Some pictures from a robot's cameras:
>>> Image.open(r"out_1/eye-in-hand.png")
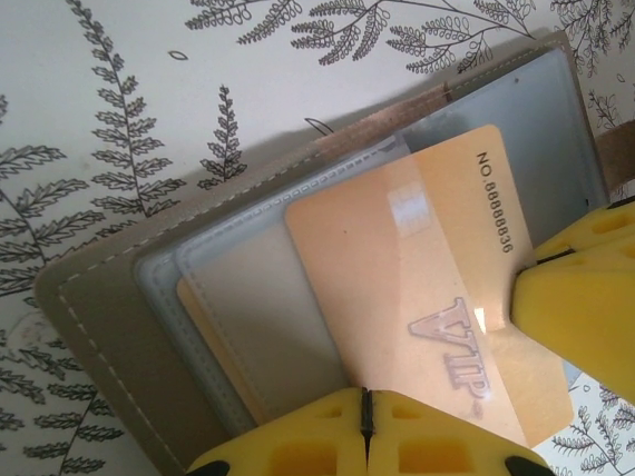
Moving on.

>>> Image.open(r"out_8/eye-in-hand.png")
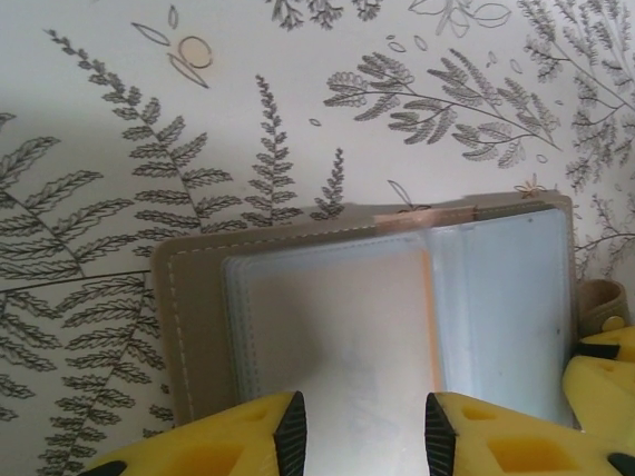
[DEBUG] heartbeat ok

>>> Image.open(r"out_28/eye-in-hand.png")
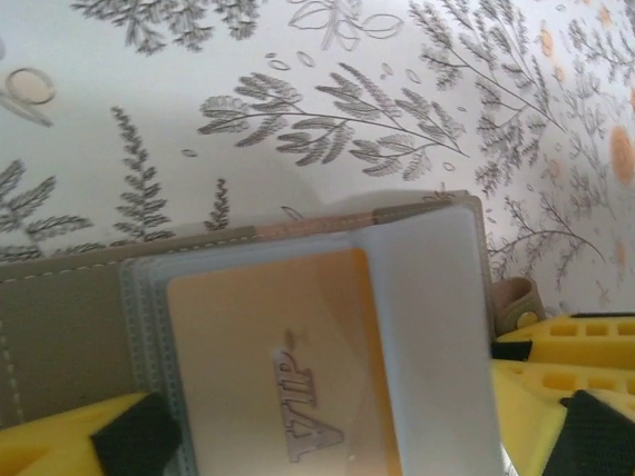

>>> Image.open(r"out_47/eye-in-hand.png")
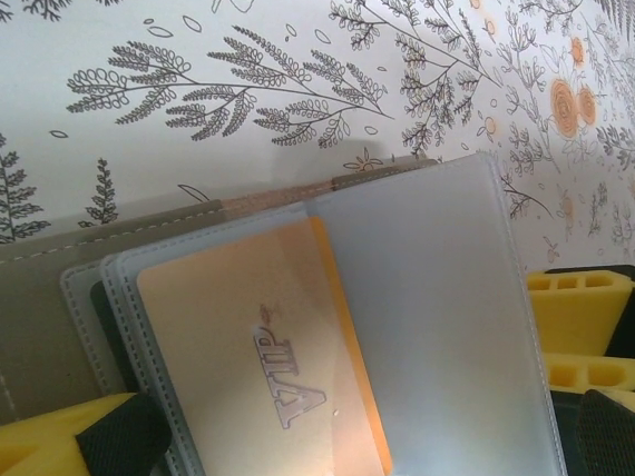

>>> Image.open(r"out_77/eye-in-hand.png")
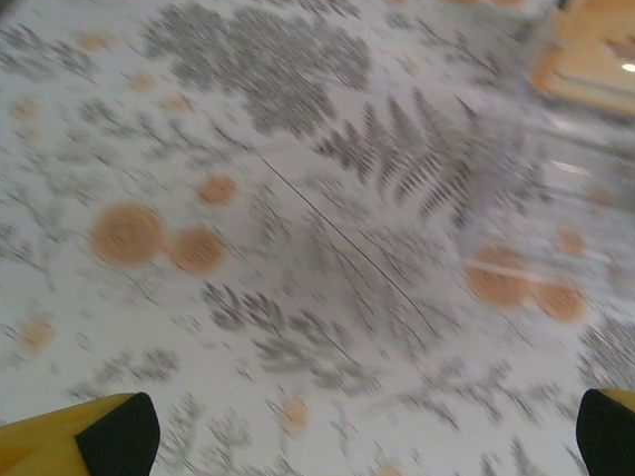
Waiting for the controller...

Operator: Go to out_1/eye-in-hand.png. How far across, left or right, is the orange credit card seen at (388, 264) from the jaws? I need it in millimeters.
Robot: 5 mm right
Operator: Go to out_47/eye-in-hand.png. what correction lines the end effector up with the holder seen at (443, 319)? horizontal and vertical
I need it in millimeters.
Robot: 21 mm right, then 4 mm up
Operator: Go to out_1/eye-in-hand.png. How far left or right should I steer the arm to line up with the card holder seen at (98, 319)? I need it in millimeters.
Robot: 47 mm left
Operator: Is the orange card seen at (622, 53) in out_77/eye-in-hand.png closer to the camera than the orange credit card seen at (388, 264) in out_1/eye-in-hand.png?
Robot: no
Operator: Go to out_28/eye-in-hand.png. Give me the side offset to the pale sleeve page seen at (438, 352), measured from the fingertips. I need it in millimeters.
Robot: 24 mm right
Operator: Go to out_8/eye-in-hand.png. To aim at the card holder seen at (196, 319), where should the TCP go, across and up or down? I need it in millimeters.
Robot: 39 mm left, then 14 mm up
